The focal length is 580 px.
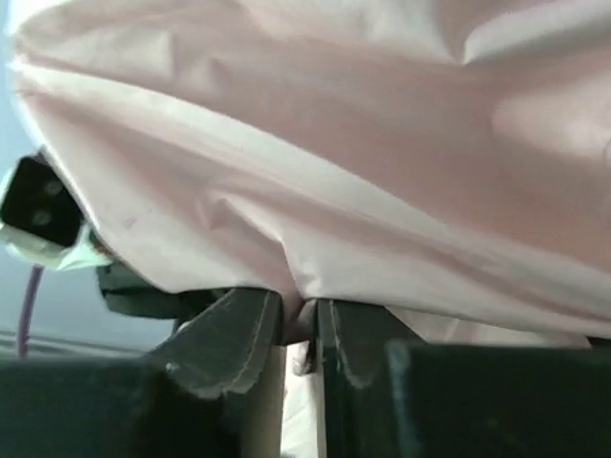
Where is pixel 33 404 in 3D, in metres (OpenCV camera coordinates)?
(-0.015, 0.010, 0.033)

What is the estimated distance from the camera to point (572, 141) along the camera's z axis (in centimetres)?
13.0

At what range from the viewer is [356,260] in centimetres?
11.1

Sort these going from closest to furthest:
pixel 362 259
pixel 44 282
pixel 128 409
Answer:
pixel 128 409, pixel 362 259, pixel 44 282

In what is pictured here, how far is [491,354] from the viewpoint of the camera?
0.115 feet

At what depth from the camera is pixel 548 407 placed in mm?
33

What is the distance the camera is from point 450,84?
130 millimetres

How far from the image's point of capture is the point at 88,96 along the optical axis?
0.414 feet

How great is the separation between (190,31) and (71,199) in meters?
0.20

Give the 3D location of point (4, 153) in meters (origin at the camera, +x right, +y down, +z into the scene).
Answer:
(-0.371, -0.093, 0.706)

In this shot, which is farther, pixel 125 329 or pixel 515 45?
pixel 125 329

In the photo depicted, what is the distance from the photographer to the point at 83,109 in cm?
12.8

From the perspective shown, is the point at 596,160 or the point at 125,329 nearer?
the point at 596,160

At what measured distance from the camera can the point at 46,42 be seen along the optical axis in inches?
5.14

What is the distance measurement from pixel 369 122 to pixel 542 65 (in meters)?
0.04

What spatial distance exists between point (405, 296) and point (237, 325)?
34 mm

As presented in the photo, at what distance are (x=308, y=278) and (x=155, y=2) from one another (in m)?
0.07

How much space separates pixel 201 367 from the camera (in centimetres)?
7.5

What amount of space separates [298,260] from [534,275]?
0.04 meters

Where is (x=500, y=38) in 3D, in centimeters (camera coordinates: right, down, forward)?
(4.3, -4.2, 12.5)

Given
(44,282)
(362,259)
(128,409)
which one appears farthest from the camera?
(44,282)

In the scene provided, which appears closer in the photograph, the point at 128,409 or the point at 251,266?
the point at 128,409
